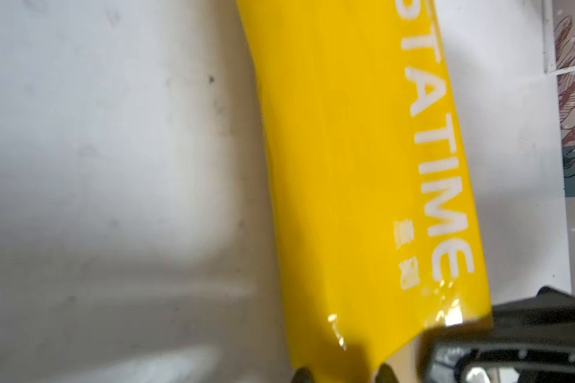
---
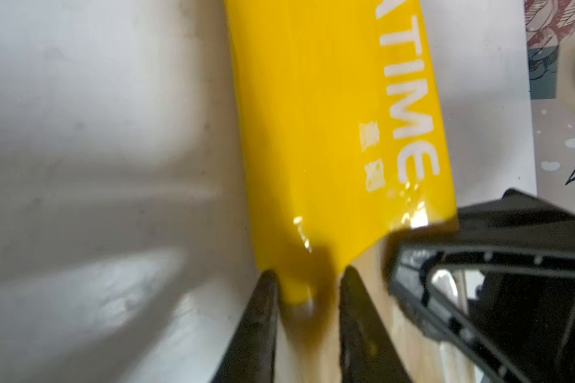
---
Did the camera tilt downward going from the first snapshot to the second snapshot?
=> yes
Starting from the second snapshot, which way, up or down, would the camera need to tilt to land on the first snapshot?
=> up
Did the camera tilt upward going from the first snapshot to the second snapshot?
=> no
